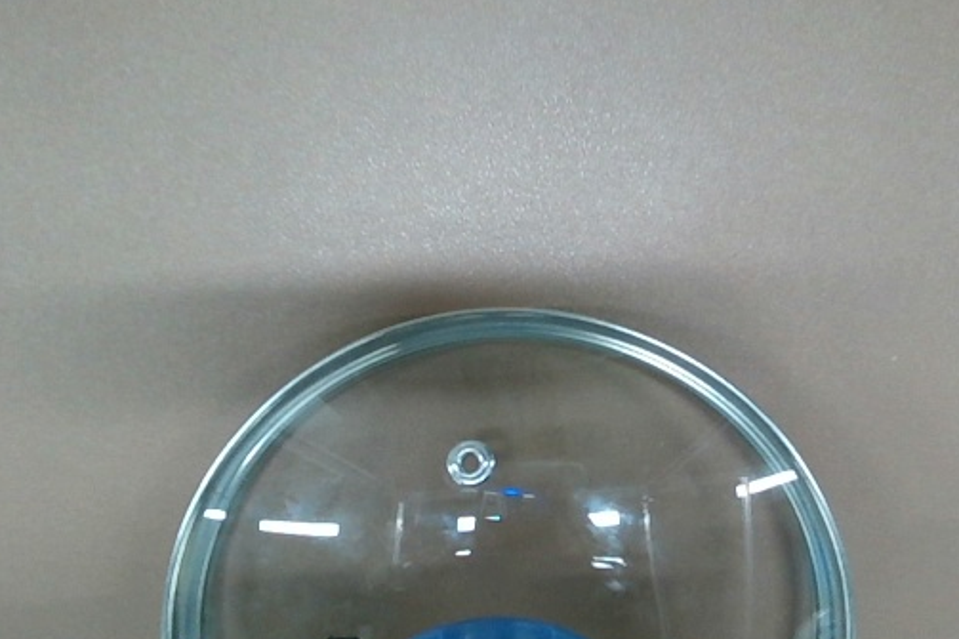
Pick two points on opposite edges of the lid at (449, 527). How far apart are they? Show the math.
True size: about 17.1 cm
Endpoints: (185, 515), (840, 547)
Size in the image = sqrt((840 - 185)^2 + (547 - 515)^2) = 656 px
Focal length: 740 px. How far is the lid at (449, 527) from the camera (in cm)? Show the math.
Depth = focal length * true size / size in the image = 740 * 17.1 / 656 = 19.3 cm
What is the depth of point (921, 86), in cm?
18.4
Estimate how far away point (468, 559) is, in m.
0.196
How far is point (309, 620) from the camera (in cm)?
19.4
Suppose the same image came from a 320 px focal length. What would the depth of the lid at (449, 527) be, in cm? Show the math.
Depth = focal length * true size / size in the image = 320 * 17.1 / 656 = 8.3 cm
